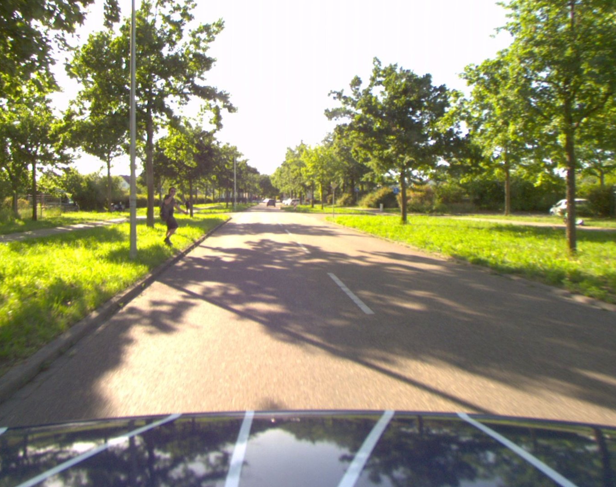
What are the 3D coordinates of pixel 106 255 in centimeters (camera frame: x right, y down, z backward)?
(-536, 33, -1033)

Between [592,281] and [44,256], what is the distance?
12.5 metres

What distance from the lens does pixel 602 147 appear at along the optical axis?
402 inches

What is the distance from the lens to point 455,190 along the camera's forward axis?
162 ft

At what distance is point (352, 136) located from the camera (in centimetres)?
2262

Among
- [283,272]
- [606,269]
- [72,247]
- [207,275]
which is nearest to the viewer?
[207,275]

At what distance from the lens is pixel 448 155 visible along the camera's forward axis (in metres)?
22.5

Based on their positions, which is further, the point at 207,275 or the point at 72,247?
the point at 72,247

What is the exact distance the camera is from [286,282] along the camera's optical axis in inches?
345

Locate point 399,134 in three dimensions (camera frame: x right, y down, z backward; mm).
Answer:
(4329, -5419, -20740)

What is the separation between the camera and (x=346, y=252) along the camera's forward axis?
44.9 ft

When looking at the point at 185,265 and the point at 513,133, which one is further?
the point at 513,133

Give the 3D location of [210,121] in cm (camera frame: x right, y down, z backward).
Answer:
(-486, -596, -1929)

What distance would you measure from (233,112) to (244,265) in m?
10.6

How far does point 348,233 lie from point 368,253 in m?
8.32

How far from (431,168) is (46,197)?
26.1 metres

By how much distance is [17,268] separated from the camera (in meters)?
7.38

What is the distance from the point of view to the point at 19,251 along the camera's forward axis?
33.5ft

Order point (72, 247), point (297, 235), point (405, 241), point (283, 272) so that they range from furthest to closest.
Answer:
1. point (297, 235)
2. point (405, 241)
3. point (72, 247)
4. point (283, 272)

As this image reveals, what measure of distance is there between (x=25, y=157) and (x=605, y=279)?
2434 cm

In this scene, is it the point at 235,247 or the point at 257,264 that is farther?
the point at 235,247

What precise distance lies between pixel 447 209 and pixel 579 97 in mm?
34306

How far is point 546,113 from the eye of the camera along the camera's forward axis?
1225 cm
